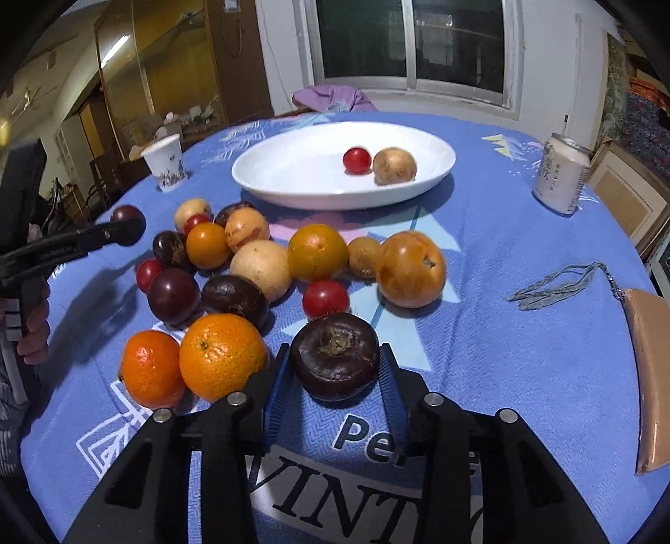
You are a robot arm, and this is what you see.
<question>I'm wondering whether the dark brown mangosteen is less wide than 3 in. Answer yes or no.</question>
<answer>Yes</answer>
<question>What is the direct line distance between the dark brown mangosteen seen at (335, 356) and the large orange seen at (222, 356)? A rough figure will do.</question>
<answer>2 in</answer>
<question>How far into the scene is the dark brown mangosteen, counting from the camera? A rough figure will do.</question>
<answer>4 in.</answer>
